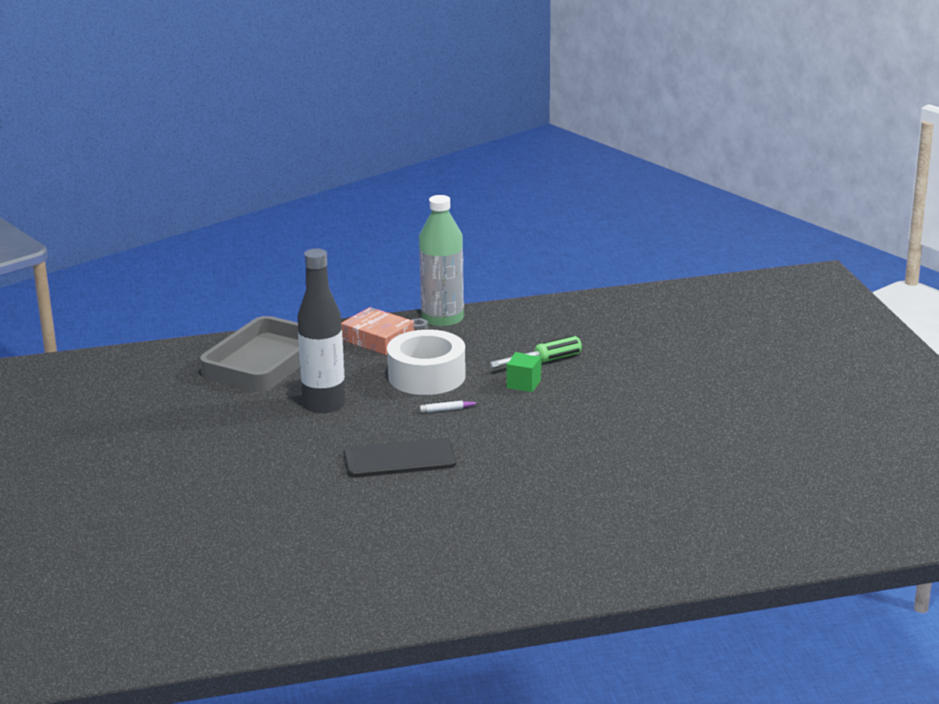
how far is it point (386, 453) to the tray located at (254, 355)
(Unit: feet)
Roughly 1.2 feet.
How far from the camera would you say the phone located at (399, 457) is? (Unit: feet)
Its depth is about 7.8 feet.
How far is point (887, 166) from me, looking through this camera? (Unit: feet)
Somewhere near 16.4 feet.
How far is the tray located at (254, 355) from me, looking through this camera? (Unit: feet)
The tray located at (254, 355) sits about 8.7 feet away.
